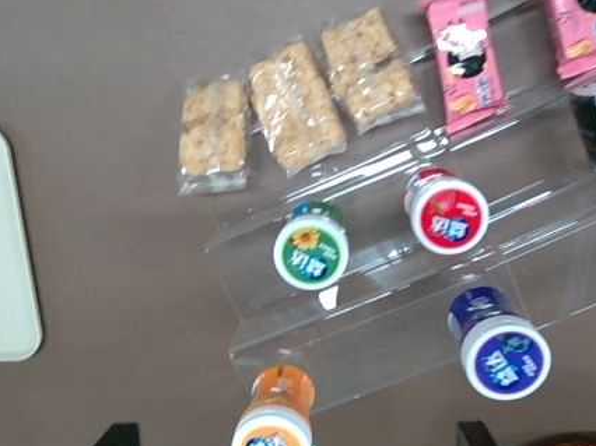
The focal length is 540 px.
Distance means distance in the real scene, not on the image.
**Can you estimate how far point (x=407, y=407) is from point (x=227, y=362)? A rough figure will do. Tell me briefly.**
Straight-line distance, point (x=227, y=362) to point (x=407, y=407): 0.21m.

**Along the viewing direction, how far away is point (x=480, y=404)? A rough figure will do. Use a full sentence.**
Point (x=480, y=404) sits 0.59m from the camera.

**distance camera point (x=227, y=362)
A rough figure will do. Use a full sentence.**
Point (x=227, y=362) is at a depth of 0.61m.

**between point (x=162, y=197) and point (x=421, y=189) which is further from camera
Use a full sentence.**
Comparing point (x=162, y=197) with point (x=421, y=189), the object at greater depth is point (x=162, y=197).

